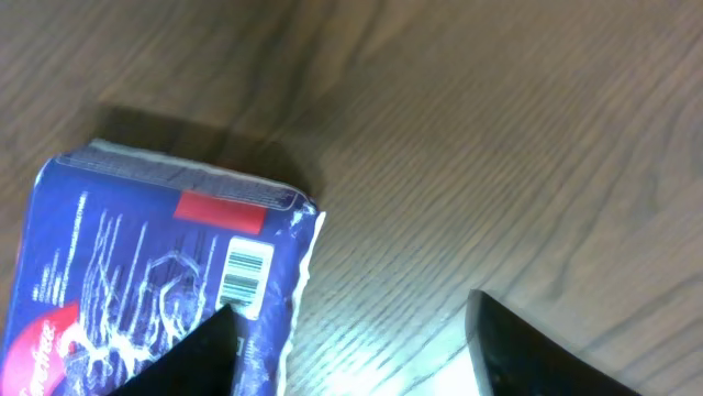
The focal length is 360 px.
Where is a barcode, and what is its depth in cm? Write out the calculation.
Location: (249, 253)
Edge pixels: (223, 274), (264, 282)
Size in the image = sqrt((264 - 223)^2 + (282 - 274)^2) = 42 px
Real size ≈ 1.7 cm
Depth = focal length * real size / size in the image = 360 * 1.7 / 42 = 14.6 cm
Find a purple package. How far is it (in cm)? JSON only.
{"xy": [167, 237], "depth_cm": 14.8}
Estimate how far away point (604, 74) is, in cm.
20.5
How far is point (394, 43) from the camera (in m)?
0.204
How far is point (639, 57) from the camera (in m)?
0.205
